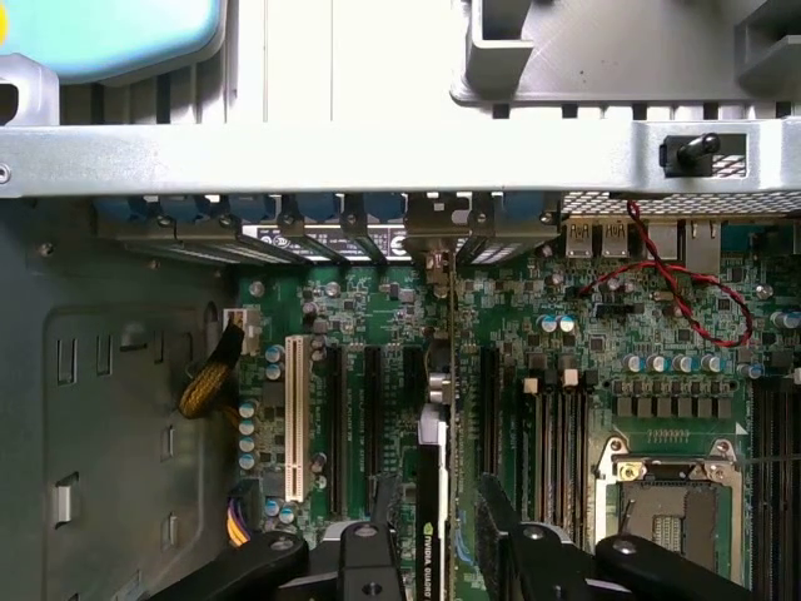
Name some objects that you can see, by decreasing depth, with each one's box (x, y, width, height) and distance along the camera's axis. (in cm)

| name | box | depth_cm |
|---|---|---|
| gray plastic part | [451, 0, 321, 105] | 27.7 |
| green motherboard | [239, 248, 562, 353] | 26.3 |
| black memory slot | [402, 346, 24, 65] | 26.3 |
| black memory slot | [513, 382, 14, 134] | 26.3 |
| gray plastic part | [735, 0, 66, 98] | 26.2 |
| black memory slot | [363, 346, 22, 162] | 26.2 |
| black memory slot | [327, 347, 21, 169] | 26.2 |
| black memory slot | [541, 393, 15, 130] | 26.1 |
| black memory slot | [572, 392, 16, 156] | 26.0 |
| black memory slot | [478, 348, 23, 125] | 25.9 |
| black memory slot | [552, 394, 17, 133] | 25.9 |
| black memory slot | [752, 379, 49, 222] | 25.6 |
| white PCI slot | [285, 336, 27, 166] | 25.6 |
| black memory slot | [528, 394, 18, 128] | 25.0 |
| gray plastic part | [0, 54, 60, 72] | 15.4 |

